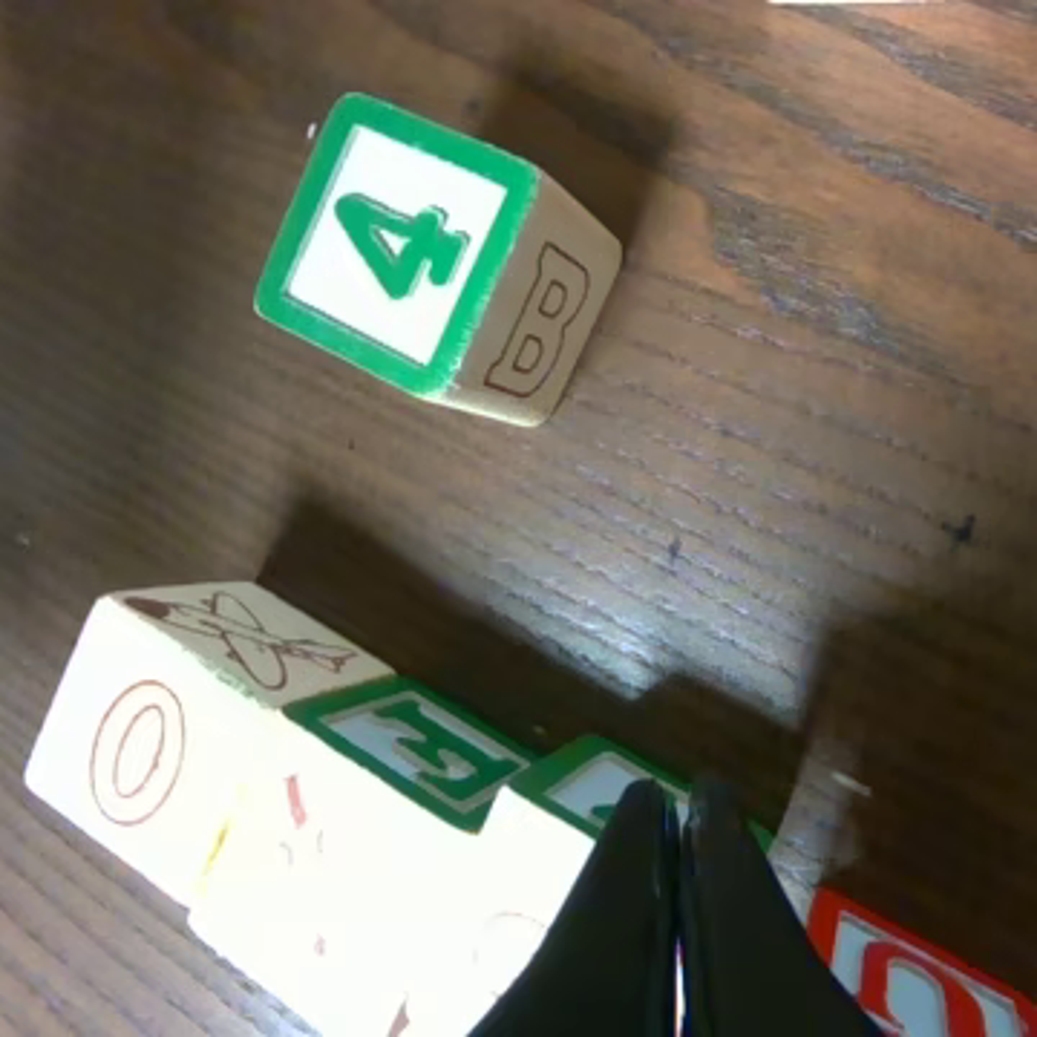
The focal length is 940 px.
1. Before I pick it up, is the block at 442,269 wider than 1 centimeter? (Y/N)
Y
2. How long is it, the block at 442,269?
4.0 centimeters
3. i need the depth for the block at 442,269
10.6 centimeters
